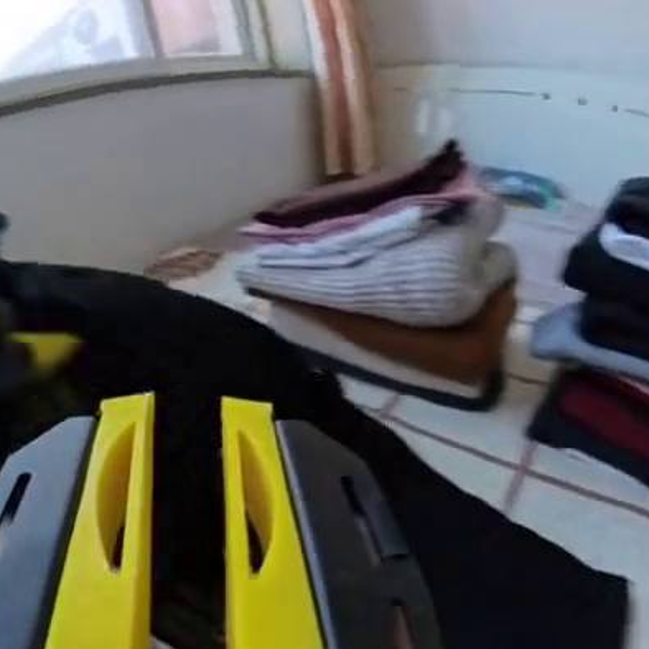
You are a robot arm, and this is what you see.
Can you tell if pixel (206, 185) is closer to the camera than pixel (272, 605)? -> no
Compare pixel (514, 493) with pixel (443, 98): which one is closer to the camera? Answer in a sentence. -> When pixel (514, 493) and pixel (443, 98) are compared by distance to the camera, the closer is pixel (514, 493).
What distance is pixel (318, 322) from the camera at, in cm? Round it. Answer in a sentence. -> Pixel (318, 322) is at a depth of 66 cm.
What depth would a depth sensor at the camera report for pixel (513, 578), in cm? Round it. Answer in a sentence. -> Pixel (513, 578) has a depth from the camera of 34 cm.
